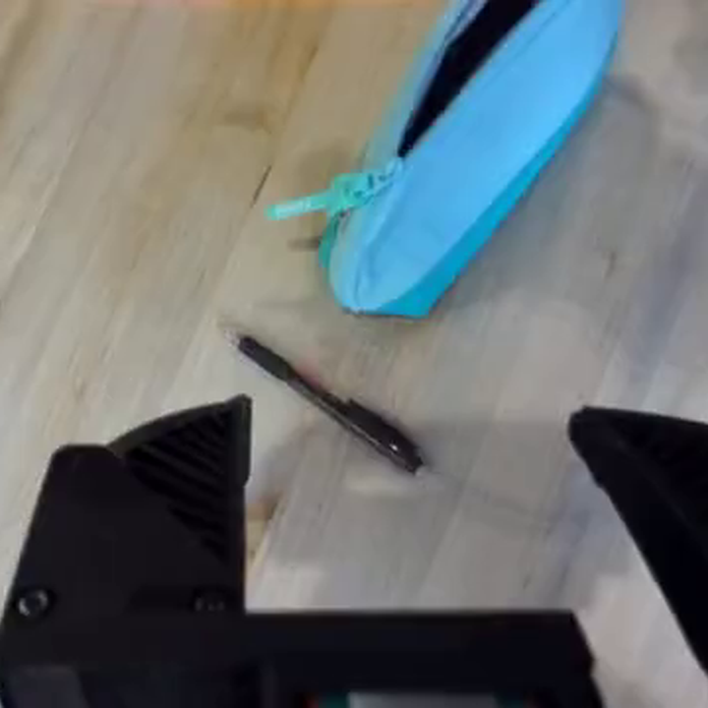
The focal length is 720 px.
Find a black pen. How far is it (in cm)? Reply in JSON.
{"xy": [329, 402], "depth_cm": 41.5}
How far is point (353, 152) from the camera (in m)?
0.447
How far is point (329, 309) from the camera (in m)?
0.431
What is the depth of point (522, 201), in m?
0.418
